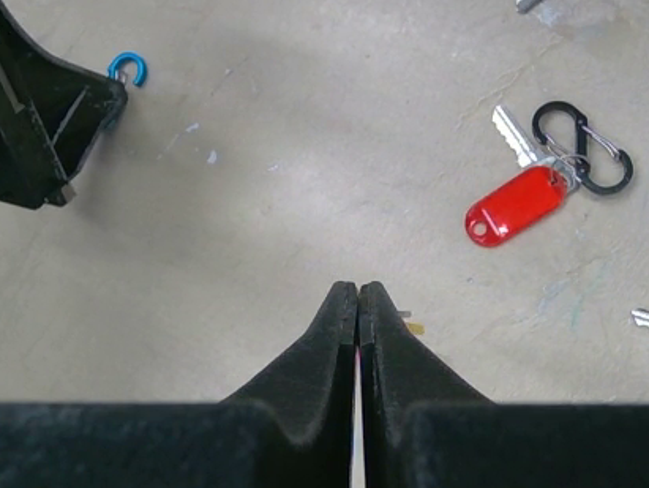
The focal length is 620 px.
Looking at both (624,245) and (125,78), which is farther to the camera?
(125,78)

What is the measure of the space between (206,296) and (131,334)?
5.1 cm

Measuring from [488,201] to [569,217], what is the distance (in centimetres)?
3.6

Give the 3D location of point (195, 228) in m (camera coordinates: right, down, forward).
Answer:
(-0.070, -0.009, 0.340)

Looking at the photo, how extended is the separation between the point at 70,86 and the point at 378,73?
155mm

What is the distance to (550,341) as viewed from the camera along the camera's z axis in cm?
27.1

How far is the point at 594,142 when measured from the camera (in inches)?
10.63

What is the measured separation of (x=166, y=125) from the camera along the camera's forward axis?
13.85 inches

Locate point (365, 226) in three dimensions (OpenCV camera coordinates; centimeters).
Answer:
(2.0, -0.9, 30.6)

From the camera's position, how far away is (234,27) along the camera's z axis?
341mm

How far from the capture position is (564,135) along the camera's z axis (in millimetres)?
275

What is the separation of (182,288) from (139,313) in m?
0.03

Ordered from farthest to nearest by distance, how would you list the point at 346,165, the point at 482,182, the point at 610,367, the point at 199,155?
the point at 199,155 > the point at 346,165 > the point at 482,182 > the point at 610,367

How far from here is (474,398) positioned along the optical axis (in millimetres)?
80

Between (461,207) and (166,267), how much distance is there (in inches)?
6.43

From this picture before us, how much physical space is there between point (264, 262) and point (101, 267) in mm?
102

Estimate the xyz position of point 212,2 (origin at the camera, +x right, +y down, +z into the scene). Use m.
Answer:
(-0.063, -0.135, 0.347)

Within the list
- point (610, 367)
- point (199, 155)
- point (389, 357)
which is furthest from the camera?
point (199, 155)

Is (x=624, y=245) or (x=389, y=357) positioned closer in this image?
(x=389, y=357)

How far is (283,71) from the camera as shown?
0.33 m

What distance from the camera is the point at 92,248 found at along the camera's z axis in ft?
1.19

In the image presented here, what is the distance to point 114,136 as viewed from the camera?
0.36m

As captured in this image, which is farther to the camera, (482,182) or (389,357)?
(482,182)
